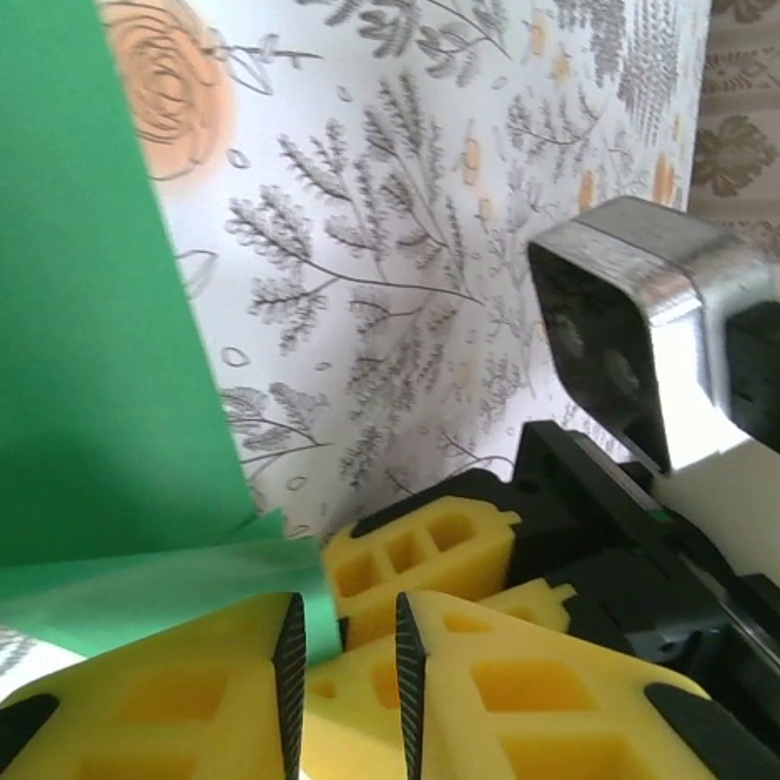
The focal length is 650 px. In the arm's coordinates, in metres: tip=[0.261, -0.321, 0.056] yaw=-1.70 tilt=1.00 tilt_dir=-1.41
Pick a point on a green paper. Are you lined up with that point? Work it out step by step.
Green paper: pixel (9, 398)
Going straight down, the gripper lands at: (209, 567)
Gap right in the image ≈ -0.024 m
Gap up in the image ≈ 0.033 m
Image right, in the arm's axes = (cos(yaw), sin(yaw)) = (cos(-1.70), sin(-1.70)) = (-0.129, -0.992)
Image up, in the arm's axes = (-sin(yaw), cos(yaw)) = (0.992, -0.129)
Move = gap right * image right + gap up * image up = -0.024 * (-0.129, -0.992) + 0.033 * (0.992, -0.129) = (0.036, 0.020) m
Goal = tip + move = (0.261, -0.321) + (0.036, 0.020) = (0.297, -0.301) m
Length of the move = sqrt(0.036^2 + 0.020^2) = 0.041 m
Lined up (within 0.02 m)? 0.041 >= 0.02, so no
